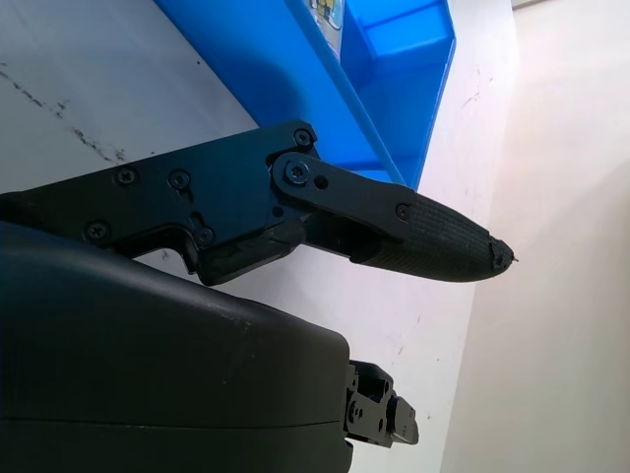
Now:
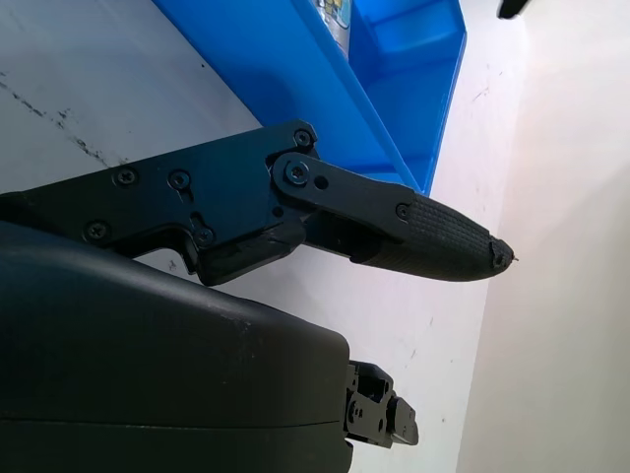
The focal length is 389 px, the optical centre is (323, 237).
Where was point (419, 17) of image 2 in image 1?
[411, 21]
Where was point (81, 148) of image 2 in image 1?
[78, 138]
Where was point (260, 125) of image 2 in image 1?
[256, 125]
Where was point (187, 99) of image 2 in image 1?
[183, 94]
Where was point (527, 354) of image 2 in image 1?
[512, 354]
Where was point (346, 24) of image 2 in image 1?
[338, 25]
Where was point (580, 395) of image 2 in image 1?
[562, 395]
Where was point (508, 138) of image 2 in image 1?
[497, 142]
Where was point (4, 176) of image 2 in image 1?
[4, 164]
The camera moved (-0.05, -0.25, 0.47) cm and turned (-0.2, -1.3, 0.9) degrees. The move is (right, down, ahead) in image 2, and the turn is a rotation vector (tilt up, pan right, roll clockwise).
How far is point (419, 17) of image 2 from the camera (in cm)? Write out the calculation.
Same point in image 1: (411, 21)
Lens distortion: small
With the camera's turn undone = (411, 21) rotated by (0.2, 1.3, -0.9) degrees = (417, 17)
Disparity in x = 417 - 419 = -2 px, too small to triangulate
Depth by eye ≈ 22.9 cm
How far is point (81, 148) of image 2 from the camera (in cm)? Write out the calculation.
Same point in image 1: (78, 138)
Lens distortion: small
With the camera's turn undone = (78, 138) rotated by (0.2, 1.3, -0.9) degrees = (88, 142)
Disparity in x = 88 - 81 = 7 px, too small to triangulate
Depth by eye ≈ 10.6 cm
